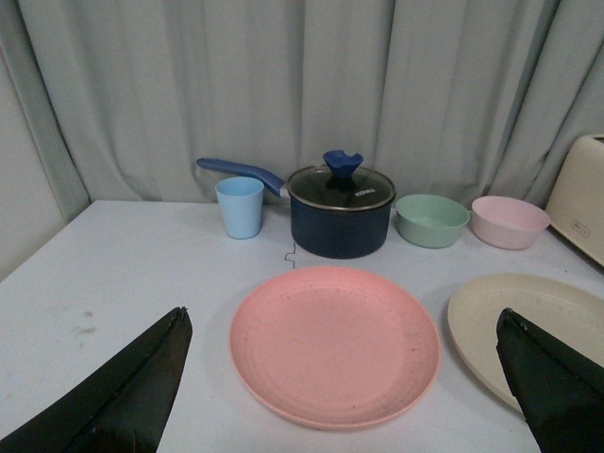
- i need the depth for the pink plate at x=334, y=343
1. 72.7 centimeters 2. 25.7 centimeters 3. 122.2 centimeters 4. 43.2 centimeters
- 4.
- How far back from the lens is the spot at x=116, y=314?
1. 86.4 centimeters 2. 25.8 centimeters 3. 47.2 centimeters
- 3.
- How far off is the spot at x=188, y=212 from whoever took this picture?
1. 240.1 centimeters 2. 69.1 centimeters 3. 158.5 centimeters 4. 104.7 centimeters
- 2.
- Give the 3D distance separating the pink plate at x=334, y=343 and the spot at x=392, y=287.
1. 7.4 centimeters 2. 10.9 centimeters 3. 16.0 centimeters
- 2.
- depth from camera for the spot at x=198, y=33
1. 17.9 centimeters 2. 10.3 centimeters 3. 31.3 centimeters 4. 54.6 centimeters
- 4.
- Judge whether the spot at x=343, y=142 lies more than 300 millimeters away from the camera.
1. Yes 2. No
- 1.
